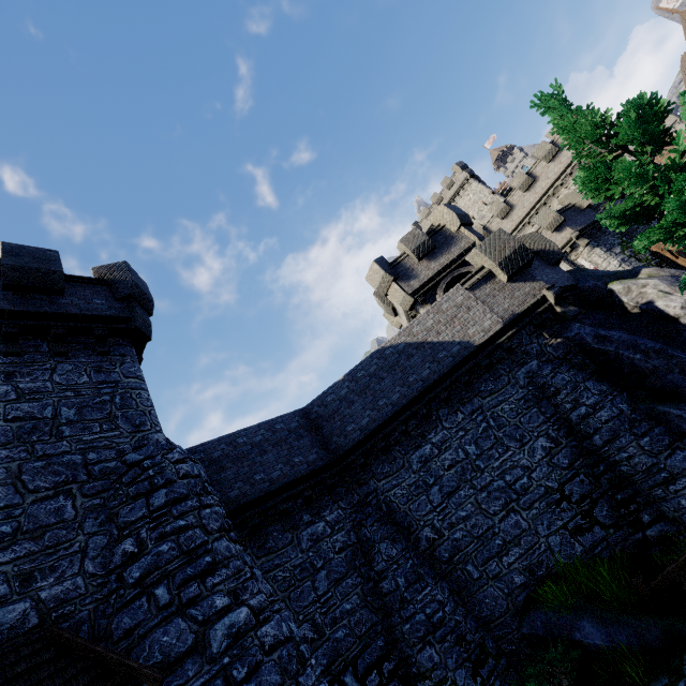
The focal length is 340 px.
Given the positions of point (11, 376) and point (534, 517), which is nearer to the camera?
point (11, 376)

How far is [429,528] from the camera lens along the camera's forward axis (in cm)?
1167

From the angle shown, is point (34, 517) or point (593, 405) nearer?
point (34, 517)

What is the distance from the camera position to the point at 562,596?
364 inches

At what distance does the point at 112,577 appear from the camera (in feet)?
21.9

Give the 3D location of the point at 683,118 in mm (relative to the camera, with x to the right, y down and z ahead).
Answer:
(8139, -5370, 8203)

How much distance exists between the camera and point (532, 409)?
39.5 ft

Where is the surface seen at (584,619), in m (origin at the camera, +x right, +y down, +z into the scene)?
(6.01, 6.86, 8.53)

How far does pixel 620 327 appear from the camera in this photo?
11.9 meters

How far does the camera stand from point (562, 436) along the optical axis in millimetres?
11445

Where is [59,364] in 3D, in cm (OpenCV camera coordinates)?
(-777, 60, 940)

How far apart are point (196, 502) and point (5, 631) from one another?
343 cm

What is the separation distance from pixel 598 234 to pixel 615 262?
9.99 feet

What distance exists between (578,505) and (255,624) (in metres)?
9.85

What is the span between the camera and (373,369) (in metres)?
14.0

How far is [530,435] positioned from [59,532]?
1303cm

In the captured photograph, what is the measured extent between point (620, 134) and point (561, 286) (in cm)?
557

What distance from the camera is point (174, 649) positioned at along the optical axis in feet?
19.3

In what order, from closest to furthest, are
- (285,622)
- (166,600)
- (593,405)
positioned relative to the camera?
1. (166,600)
2. (285,622)
3. (593,405)

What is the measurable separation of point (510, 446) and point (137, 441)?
1155 cm

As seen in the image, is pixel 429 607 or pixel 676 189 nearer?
pixel 676 189

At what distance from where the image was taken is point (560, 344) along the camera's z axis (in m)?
12.5

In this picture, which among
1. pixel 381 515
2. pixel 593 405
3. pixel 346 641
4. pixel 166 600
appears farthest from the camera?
pixel 381 515
